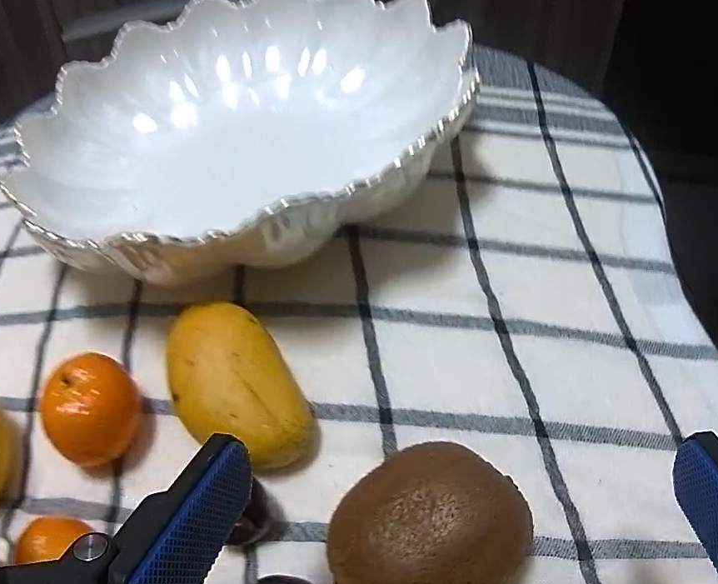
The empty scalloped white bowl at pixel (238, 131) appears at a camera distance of 33cm.
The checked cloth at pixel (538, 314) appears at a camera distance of 22cm.
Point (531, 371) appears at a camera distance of 20cm.
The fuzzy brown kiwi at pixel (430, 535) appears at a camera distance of 12cm.
